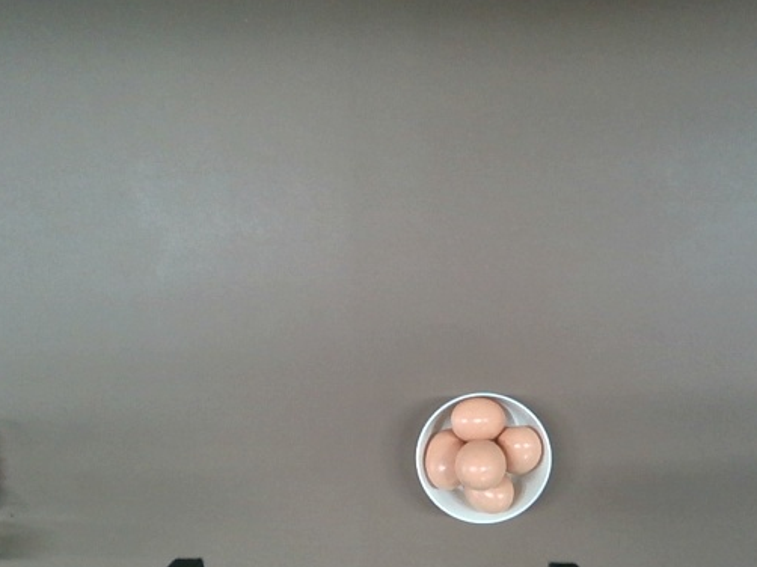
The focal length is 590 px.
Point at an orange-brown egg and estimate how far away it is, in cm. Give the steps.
Position in the image: (444, 444)
Opposite edges: (440, 489), (445, 430)
Size in pixels = sqrt((445 - 440)**2 + (489 - 430)**2) = 59 px
Real size ~ 5.3 cm
Depth = focal length * real size / size in pixels = 590 * 5.3 / 59 = 53.0 cm
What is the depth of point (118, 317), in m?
0.57
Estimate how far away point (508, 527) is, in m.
0.57
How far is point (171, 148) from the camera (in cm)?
53.7
